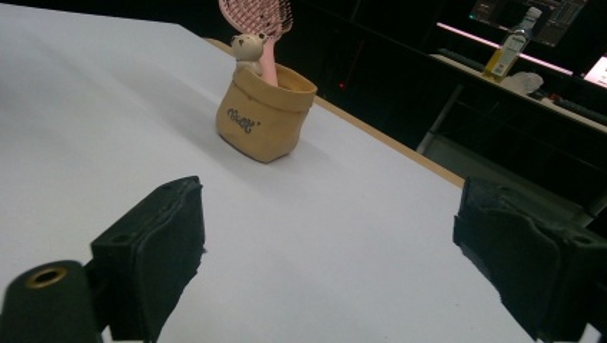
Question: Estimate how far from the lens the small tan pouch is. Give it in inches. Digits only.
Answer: 10.8

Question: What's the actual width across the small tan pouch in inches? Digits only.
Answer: 3.0

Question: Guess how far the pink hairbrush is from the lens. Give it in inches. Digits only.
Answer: 11.8

